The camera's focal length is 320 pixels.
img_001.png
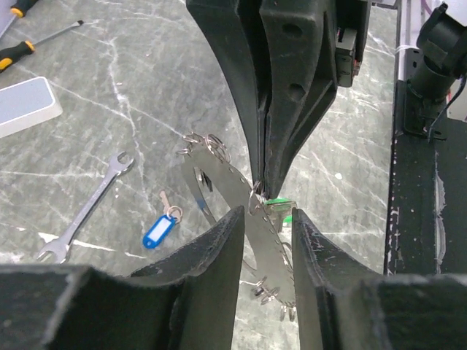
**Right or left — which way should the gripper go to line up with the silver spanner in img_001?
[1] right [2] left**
[2]

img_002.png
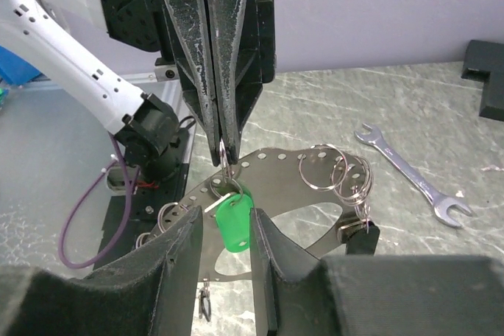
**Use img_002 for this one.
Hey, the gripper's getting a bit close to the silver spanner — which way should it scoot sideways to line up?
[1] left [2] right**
[2]

